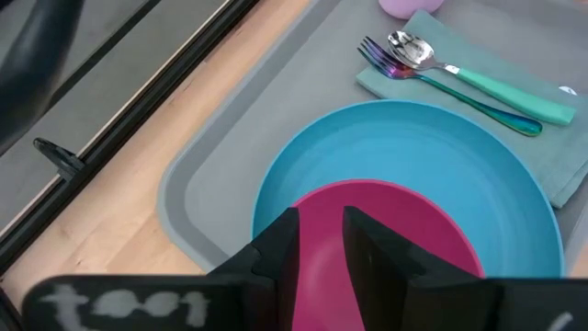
### Give an estimate of the distance between the pale-teal napkin located at (542, 151) and the spot at pixel (151, 271).
16.1 inches

### Tell me which of the pale-teal napkin located at (542, 151) and the spot at pixel (541, 304) sits nearer to the lens.
The spot at pixel (541, 304)

### Calculate the distance from the spot at pixel (285, 196) to the spot at pixel (557, 90).
11.9 inches

### What's the distance to the spot at pixel (473, 225) from the camera position?
10.7 inches

